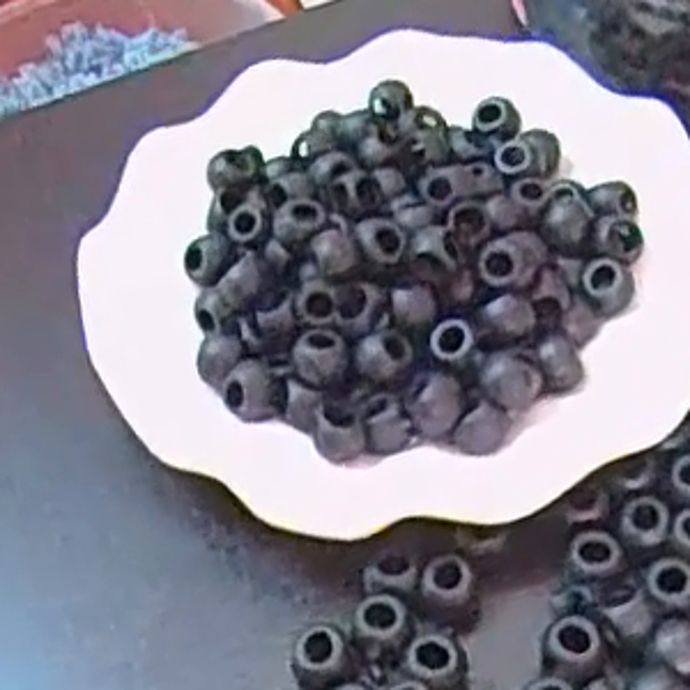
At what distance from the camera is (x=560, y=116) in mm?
427

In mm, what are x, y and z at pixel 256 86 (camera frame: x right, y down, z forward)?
(-30, -88, 448)

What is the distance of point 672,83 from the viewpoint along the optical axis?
43.3 centimetres

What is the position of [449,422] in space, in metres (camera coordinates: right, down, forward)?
(0.027, 0.020, 0.347)

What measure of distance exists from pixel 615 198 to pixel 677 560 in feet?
0.378

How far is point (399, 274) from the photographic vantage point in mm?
361

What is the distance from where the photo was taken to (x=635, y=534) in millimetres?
332

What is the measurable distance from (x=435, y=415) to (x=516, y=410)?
0.021m

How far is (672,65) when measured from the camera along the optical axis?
428 millimetres

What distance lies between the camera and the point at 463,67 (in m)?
0.450

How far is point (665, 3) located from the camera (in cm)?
40.7

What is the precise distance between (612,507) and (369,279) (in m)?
0.088

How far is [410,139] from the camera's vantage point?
402 mm

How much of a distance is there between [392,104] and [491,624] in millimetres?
172

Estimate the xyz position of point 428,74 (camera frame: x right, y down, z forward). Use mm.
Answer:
(29, -92, 450)

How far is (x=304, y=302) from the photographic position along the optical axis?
371 mm
